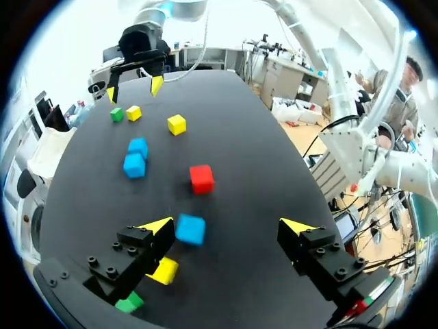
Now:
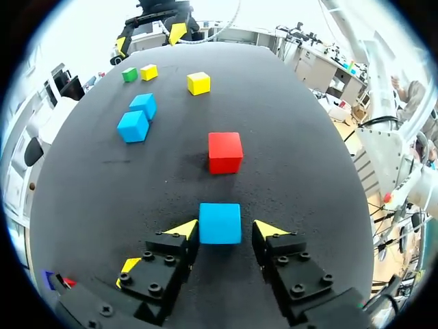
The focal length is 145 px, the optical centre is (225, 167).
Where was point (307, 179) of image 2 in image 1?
[264, 188]
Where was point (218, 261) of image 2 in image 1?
[208, 249]
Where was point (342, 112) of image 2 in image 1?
[313, 114]
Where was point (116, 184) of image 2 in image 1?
[129, 210]
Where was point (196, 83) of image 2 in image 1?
[175, 126]
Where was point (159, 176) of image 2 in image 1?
[160, 200]
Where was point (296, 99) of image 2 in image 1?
[256, 123]
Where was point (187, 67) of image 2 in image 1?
[166, 106]
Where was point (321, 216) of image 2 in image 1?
[278, 212]
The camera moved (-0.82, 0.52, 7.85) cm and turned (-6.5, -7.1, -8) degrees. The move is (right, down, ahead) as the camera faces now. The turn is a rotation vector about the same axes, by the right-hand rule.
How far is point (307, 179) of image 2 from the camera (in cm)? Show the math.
Same point in image 1: (264, 188)
Lens distortion: too large to triangulate
Depth ≈ 15.6 cm
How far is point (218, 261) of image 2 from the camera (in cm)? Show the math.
Same point in image 1: (208, 249)
Lens distortion: too large to triangulate
Depth ≈ 10.7 cm
